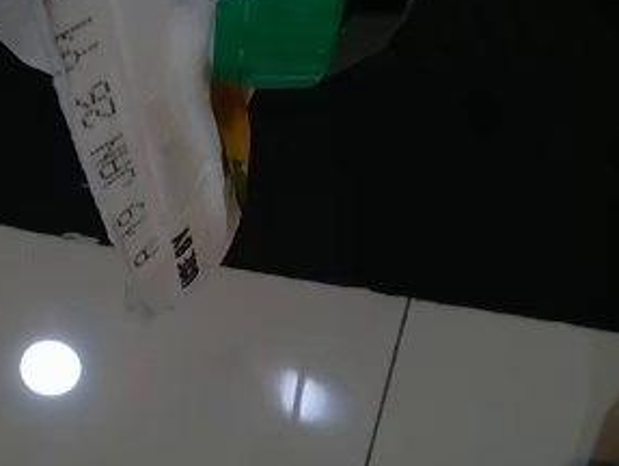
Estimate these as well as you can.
Quick one: depth of the spot at pixel (x=106, y=197)? No need to be exact.
3 in
In this picture, how far from the camera is the spot at pixel (x=145, y=417)? No need to be exact.
28 in
Can you tell how far the spot at pixel (x=400, y=167) is from the camera? No need to be exact.
29 in
i need the depth for the spot at pixel (x=59, y=395)
No need to be exact.
27 in
Where along the depth axis is the spot at pixel (x=52, y=201), counting from the camera? No need to be exact.
26 in
camera to the spot at pixel (x=216, y=350) distance pls
No need to be exact.
28 in
